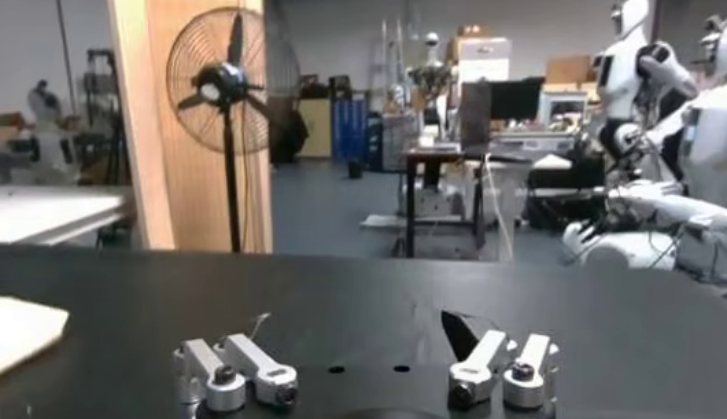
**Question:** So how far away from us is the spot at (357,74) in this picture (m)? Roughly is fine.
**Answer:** about 6.9 m

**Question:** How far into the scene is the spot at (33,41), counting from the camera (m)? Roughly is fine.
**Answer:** about 4.1 m

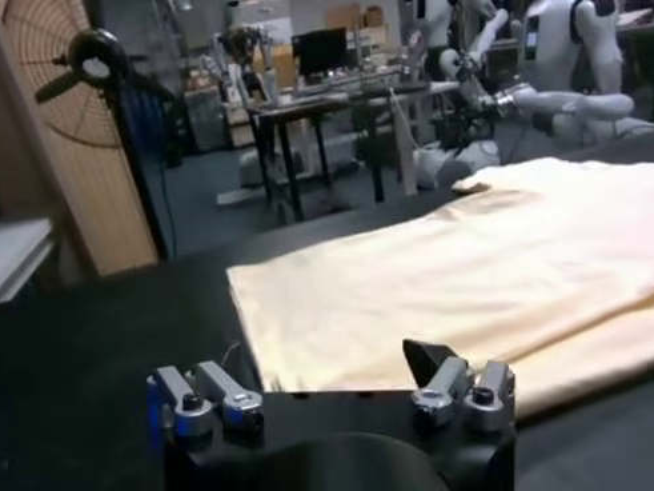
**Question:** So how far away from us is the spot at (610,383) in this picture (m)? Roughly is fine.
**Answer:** about 0.3 m

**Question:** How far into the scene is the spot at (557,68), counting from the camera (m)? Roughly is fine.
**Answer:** about 1.8 m

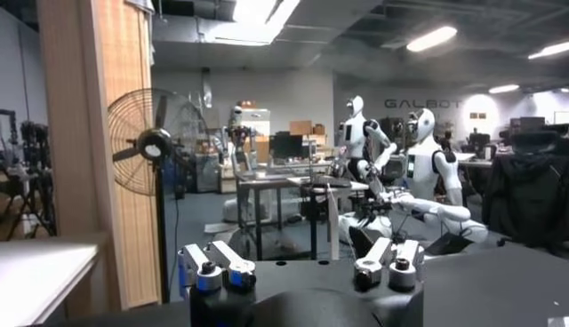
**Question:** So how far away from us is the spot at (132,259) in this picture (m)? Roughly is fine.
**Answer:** about 1.7 m

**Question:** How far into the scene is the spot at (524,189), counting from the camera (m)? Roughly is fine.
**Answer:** about 2.3 m

